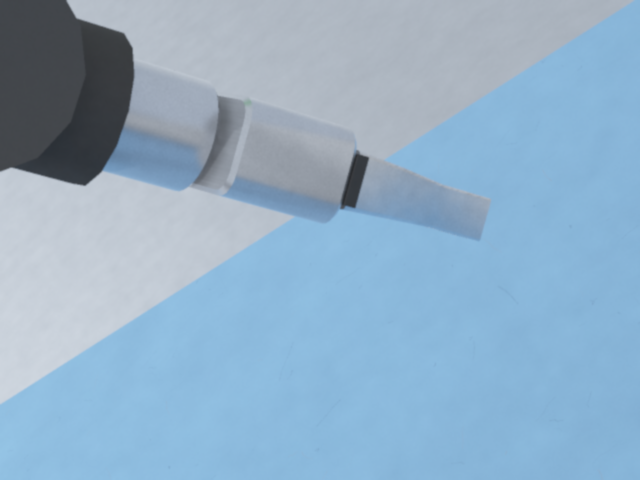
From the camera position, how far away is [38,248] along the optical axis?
3.579 metres

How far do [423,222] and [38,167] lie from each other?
0.179 m

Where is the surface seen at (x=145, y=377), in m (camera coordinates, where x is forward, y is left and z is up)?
(1.213, 0.112, -0.088)

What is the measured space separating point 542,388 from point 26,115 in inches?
12.75

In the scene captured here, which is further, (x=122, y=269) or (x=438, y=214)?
(x=122, y=269)

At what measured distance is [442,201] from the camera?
2.764ft

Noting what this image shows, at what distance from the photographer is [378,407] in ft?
3.293

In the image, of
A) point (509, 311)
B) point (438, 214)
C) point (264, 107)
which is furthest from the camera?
point (509, 311)

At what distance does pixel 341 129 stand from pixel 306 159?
0.073 ft

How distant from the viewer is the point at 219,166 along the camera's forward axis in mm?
772

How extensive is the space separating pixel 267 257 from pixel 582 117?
0.244m

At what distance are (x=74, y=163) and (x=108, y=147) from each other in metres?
0.015

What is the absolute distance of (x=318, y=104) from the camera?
10.579ft

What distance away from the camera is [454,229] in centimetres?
84.8

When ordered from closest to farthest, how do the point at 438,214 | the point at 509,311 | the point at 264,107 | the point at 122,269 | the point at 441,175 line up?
the point at 264,107
the point at 438,214
the point at 509,311
the point at 441,175
the point at 122,269

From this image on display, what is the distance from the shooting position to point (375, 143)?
9.705 ft

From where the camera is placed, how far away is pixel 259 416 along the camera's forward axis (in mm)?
1079

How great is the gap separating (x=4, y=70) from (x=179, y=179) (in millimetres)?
102

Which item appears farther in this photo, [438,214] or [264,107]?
[438,214]

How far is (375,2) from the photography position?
3409mm

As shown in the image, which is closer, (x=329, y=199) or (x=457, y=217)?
(x=329, y=199)

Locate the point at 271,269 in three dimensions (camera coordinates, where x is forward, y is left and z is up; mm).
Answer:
(1213, 31, -19)

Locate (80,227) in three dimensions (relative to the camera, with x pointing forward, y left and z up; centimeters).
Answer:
(351.8, 44.7, 2.3)
